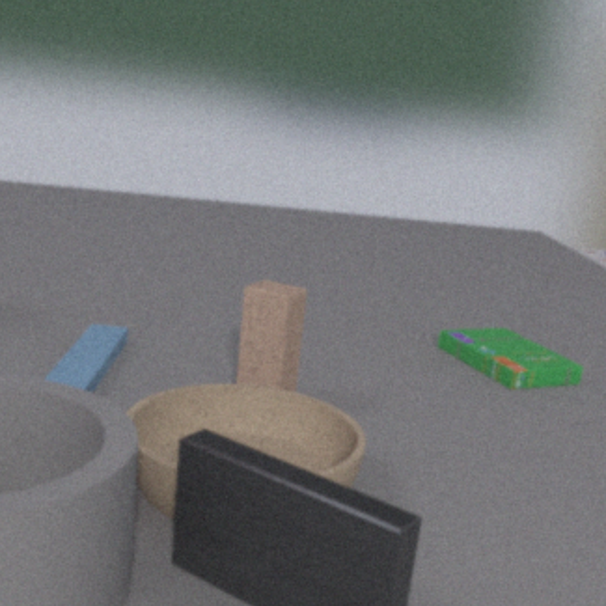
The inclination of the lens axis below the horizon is 15 deg.
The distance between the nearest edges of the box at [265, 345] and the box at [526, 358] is 12.9 cm.
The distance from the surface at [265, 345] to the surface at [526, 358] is 17.4 cm.
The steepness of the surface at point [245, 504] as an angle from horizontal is 90 deg.
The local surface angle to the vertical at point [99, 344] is 90 deg.
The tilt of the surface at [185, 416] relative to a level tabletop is 75 deg.
